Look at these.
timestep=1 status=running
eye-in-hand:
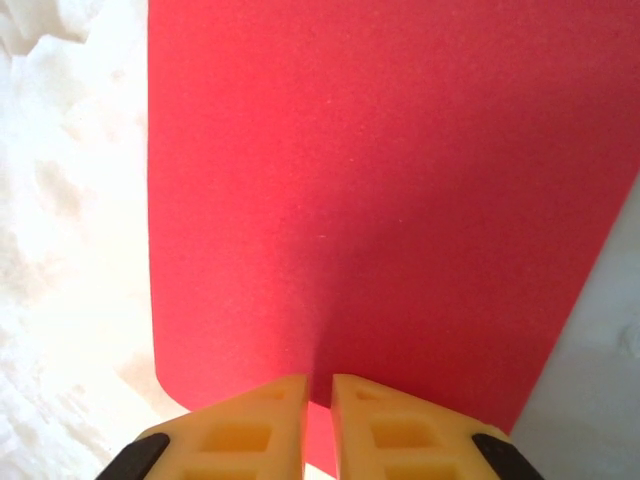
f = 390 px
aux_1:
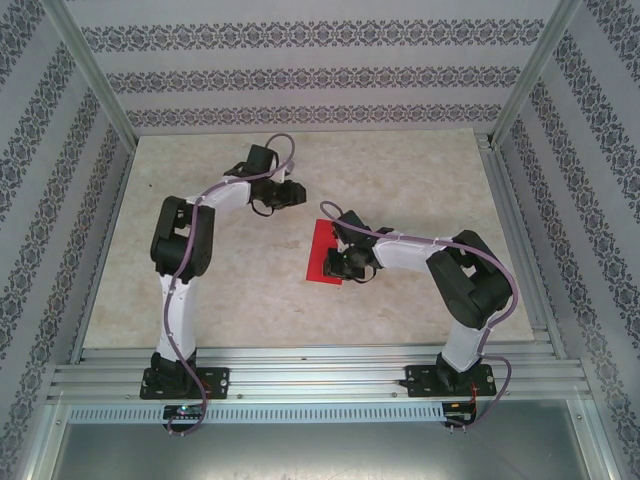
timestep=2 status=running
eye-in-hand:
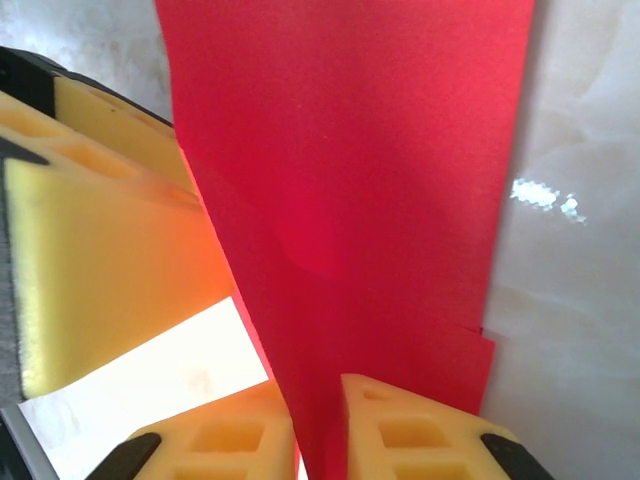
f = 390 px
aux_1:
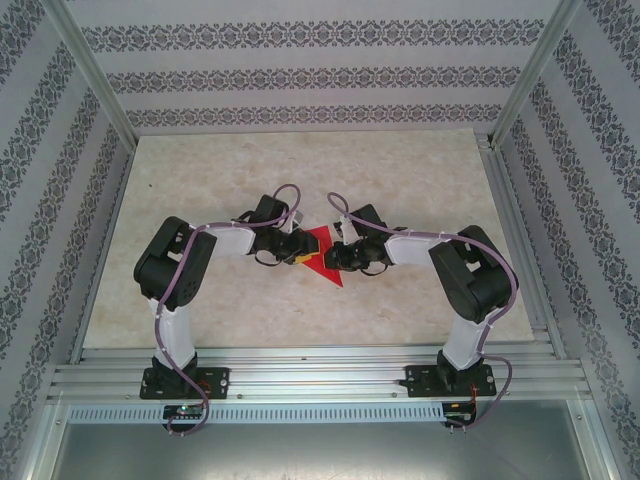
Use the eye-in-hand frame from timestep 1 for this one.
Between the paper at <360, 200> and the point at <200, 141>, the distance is 4.0 centimetres.
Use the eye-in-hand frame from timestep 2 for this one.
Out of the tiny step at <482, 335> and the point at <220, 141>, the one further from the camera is the point at <220, 141>.
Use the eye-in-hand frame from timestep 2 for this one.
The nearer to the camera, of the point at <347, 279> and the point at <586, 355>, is the point at <586, 355>.
